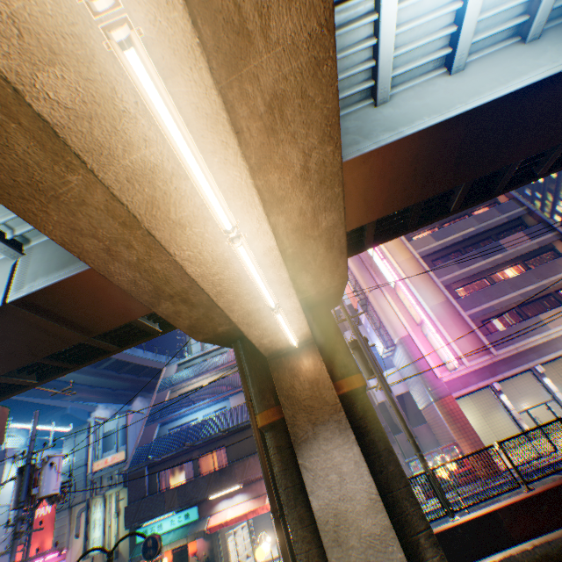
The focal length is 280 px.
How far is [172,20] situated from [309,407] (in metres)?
7.68

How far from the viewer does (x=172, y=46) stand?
2307 mm

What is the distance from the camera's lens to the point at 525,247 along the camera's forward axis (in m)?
22.0

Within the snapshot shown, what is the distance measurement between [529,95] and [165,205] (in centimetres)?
736

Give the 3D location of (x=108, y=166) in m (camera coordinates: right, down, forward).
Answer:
(-1.76, -1.17, 2.87)

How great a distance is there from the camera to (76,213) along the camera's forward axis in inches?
150

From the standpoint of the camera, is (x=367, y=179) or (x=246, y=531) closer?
(x=367, y=179)

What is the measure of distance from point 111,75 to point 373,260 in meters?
23.9

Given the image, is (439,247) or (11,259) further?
(439,247)

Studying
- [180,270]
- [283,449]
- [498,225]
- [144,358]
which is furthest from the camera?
[144,358]

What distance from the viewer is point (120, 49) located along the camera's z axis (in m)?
2.21

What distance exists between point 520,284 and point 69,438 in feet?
126

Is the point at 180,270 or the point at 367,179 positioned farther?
the point at 367,179

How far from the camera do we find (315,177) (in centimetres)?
457

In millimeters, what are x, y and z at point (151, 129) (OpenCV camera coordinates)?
(-1259, -1473, 2732)

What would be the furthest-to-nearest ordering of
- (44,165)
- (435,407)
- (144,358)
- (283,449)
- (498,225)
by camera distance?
(144,358) > (498,225) > (435,407) > (283,449) > (44,165)

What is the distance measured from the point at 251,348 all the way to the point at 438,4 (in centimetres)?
917

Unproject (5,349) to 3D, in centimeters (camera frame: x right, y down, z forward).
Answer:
(-658, 165, 672)

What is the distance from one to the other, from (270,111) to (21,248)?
6.57m

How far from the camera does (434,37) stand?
5664 mm

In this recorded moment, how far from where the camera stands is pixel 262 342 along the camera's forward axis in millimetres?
7438

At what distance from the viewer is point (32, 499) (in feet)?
41.4

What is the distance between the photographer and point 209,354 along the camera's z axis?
30625mm
